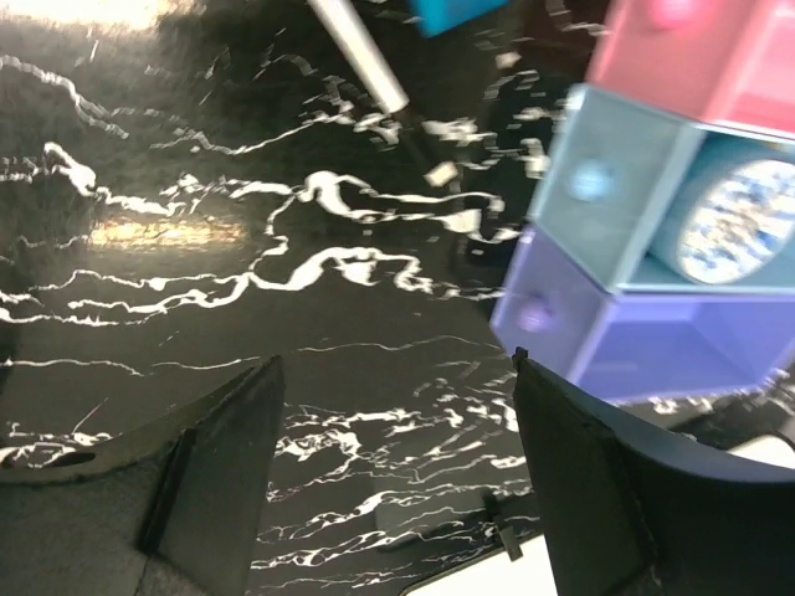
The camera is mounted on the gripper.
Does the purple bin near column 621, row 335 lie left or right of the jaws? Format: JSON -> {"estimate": "right"}
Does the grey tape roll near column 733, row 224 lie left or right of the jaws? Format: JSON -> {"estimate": "right"}
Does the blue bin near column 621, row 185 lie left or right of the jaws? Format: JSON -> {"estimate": "right"}
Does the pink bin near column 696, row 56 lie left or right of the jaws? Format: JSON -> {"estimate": "right"}
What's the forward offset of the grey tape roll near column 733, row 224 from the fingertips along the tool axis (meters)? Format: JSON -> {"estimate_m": 0.081}
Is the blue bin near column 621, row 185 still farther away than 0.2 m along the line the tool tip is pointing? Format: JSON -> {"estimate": false}
